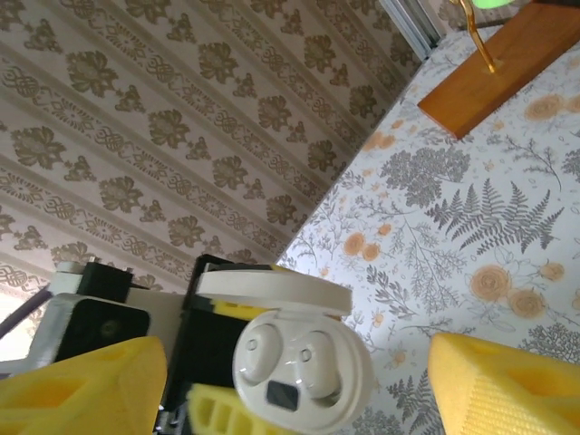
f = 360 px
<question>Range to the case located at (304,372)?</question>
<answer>Around 0.123m</answer>
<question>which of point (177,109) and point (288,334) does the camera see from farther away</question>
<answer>Point (177,109)</answer>
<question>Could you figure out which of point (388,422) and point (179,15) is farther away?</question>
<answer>Point (179,15)</answer>
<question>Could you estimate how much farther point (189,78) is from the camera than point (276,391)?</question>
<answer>Around 0.466m</answer>
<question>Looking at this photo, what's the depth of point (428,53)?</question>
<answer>Around 0.737m</answer>
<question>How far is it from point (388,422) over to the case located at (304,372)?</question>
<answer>Around 0.319m</answer>
